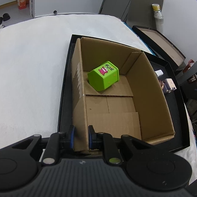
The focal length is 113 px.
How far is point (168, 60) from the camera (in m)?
0.436
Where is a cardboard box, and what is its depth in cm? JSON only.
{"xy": [113, 106], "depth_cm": 24.5}
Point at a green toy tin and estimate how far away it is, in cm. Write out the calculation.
Pixel: (103, 78)
Opposite edges: (97, 66), (110, 86)
Size in the image = √((110 - 97)² + (86 - 66)²) = 24 px
Real size ≈ 4.8 cm
Distance from the camera = focal length · real size / size in the image = 113 · 4.8 / 24 = 22.6 cm
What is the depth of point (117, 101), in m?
0.251
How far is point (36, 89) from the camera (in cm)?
24.0
